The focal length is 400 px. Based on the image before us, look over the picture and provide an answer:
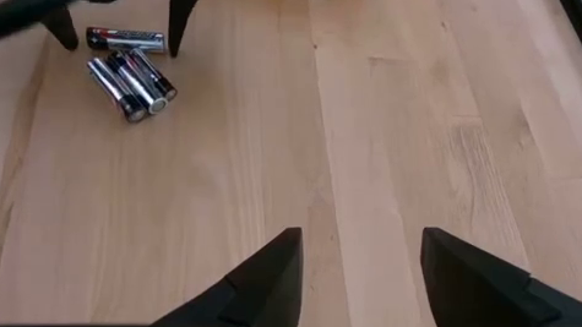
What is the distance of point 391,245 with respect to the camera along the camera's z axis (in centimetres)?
26.0

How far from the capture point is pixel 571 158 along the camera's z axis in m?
0.325

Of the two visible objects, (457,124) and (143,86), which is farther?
(457,124)

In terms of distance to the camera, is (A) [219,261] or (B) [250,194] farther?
(B) [250,194]

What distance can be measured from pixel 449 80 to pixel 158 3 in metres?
0.248

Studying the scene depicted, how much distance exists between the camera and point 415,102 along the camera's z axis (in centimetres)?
32.2

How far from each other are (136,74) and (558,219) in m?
0.329

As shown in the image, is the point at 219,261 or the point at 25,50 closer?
the point at 219,261

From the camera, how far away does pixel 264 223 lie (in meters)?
0.253

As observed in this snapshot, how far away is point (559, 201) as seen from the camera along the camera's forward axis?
0.988 ft

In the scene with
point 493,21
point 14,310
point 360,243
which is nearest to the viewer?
point 14,310

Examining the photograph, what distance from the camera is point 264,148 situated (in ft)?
0.912

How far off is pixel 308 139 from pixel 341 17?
13.3 centimetres

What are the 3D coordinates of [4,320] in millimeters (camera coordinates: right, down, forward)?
(-143, 78, 208)

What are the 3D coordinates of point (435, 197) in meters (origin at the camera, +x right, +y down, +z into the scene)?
(0.106, 0.025, 0.283)

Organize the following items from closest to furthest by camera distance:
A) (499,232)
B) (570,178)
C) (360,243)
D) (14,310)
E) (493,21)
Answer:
(14,310) < (360,243) < (499,232) < (570,178) < (493,21)

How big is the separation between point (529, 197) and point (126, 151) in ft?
0.973

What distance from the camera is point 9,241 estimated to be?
225 mm

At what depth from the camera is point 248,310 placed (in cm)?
6.2

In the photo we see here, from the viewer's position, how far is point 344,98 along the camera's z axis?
0.311 m

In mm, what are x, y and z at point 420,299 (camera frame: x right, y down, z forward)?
(83, 87, 246)

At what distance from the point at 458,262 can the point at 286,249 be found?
37 millimetres

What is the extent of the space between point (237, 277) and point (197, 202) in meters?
0.183
